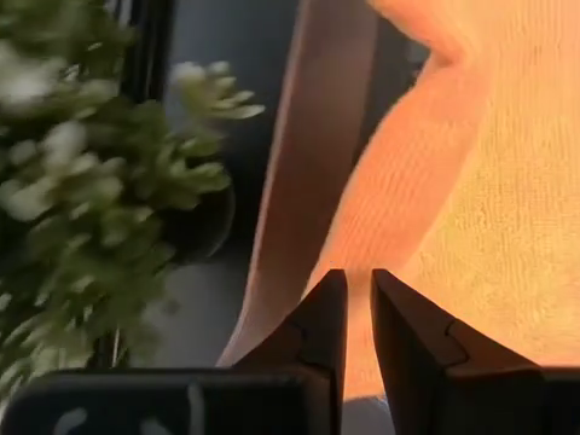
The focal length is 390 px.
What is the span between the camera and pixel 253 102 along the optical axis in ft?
0.73

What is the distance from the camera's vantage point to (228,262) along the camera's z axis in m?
0.23

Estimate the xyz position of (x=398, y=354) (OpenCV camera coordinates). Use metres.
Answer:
(0.022, 0.028, 0.078)

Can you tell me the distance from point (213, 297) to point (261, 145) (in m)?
0.09

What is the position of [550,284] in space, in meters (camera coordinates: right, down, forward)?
(0.096, 0.025, 0.135)

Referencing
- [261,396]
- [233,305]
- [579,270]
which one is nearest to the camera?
[261,396]

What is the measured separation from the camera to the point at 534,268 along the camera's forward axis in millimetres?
137

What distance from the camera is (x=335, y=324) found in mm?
72

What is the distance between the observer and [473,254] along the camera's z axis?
14.3cm

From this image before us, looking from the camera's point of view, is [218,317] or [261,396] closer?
[261,396]

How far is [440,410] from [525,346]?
3.99 inches

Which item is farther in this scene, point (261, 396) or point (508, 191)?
point (508, 191)

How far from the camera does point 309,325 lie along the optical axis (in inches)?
2.80

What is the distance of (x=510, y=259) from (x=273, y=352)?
0.12m

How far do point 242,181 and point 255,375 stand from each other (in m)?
0.19

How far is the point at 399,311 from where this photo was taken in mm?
76

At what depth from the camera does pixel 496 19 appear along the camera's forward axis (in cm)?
13.9

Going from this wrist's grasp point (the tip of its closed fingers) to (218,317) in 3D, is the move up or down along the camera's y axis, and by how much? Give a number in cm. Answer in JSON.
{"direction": "down", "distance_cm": 3.7}

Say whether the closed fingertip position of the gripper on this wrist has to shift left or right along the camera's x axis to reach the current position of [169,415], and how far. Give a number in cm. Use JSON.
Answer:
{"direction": "left", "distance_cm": 3.1}

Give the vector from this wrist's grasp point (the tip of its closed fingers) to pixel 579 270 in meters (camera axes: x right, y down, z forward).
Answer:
(0.086, -0.001, 0.025)

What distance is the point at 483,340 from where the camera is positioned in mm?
63

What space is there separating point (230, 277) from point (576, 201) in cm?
17.1

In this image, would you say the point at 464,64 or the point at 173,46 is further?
the point at 173,46

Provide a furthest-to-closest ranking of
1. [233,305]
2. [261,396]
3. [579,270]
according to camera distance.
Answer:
[233,305] > [579,270] > [261,396]

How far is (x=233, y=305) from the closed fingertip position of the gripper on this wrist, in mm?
131

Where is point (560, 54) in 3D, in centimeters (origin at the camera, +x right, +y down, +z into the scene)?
(9.9, -6.0, 13.5)

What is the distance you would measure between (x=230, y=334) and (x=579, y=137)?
0.19 m
